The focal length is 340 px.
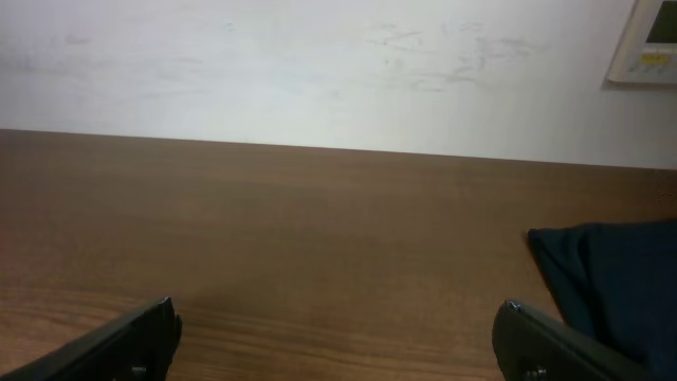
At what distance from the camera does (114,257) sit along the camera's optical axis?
14.52 inches

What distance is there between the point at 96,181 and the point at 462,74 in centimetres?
59.2

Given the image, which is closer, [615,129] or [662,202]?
[662,202]

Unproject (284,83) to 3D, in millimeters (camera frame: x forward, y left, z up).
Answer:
(588, 88, 182)

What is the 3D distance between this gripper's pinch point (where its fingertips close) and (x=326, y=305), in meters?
0.23

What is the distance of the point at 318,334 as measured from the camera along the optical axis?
288 mm

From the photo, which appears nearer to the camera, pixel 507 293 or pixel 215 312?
pixel 215 312

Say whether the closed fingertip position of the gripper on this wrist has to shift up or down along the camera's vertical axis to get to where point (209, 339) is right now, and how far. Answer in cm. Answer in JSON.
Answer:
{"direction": "down", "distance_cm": 8.9}

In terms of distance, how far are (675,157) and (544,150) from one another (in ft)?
0.67

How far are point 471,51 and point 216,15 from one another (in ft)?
1.34

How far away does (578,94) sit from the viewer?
539 millimetres

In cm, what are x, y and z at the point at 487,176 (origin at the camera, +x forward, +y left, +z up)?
(54.5, -24.1, 2.1)

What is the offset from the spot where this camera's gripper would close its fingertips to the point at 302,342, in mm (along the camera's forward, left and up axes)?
(187, 27, -91)

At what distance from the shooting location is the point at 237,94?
23.83 inches

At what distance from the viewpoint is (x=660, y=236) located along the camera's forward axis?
0.39 metres

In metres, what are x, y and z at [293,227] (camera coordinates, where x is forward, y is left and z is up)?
(0.421, 0.051, -0.046)

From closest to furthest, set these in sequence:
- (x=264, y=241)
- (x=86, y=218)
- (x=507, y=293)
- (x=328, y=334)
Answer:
(x=328, y=334)
(x=507, y=293)
(x=264, y=241)
(x=86, y=218)

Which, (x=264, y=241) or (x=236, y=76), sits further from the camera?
(x=236, y=76)

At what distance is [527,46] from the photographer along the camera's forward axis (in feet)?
1.70

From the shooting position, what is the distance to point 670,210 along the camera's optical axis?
18.33 inches

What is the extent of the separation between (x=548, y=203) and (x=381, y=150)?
0.907ft

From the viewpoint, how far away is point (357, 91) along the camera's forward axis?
1.907 feet

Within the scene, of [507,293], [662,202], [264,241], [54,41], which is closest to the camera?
[507,293]

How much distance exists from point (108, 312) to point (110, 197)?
0.23 metres

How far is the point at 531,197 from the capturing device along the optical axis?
0.49 m

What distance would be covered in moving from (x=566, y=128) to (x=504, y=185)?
0.541 ft

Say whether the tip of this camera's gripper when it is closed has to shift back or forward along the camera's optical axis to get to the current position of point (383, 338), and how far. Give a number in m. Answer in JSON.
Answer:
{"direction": "forward", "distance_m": 0.191}
